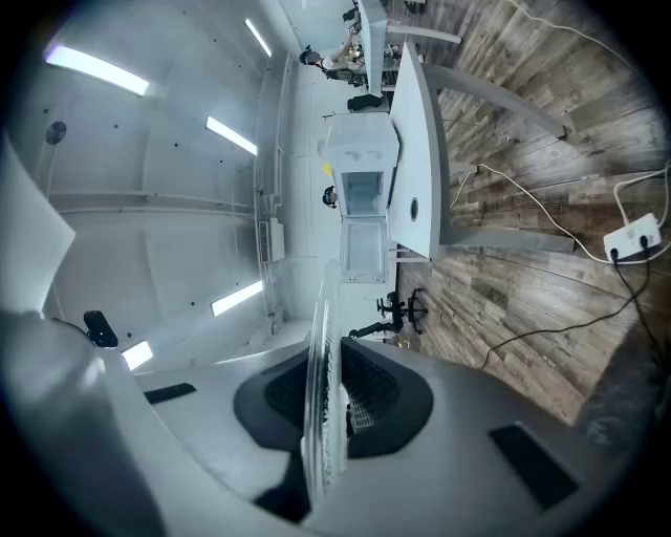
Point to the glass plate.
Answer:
(321, 337)

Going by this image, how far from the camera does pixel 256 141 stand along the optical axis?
8.755 feet

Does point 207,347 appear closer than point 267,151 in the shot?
Yes

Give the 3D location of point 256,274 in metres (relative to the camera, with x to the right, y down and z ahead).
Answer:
(-1.935, 0.236, 3.498)

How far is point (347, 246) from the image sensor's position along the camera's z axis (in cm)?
79.3

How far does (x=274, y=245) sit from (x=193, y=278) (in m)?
1.760

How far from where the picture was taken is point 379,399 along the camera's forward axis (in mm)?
68

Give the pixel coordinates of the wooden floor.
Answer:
(545, 168)

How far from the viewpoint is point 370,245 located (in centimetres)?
78.0

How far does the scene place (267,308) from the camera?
11.468 feet

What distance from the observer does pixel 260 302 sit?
3.429 meters

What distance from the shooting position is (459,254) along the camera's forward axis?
120.4cm

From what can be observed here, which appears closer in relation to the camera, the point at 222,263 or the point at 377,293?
the point at 222,263

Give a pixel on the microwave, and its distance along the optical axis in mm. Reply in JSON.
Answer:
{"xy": [361, 193], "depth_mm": 899}

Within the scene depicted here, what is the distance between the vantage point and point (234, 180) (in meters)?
2.716

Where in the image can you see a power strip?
(635, 236)

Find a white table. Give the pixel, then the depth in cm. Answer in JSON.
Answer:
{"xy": [419, 137], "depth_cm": 28.7}

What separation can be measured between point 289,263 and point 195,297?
2.286 meters

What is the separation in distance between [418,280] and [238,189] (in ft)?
12.695

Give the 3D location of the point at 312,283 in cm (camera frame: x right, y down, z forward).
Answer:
(-63.8, 49.9, 400.3)

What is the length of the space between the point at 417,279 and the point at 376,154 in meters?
2.189

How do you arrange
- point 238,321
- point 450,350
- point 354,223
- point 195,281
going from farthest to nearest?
point 238,321
point 195,281
point 450,350
point 354,223
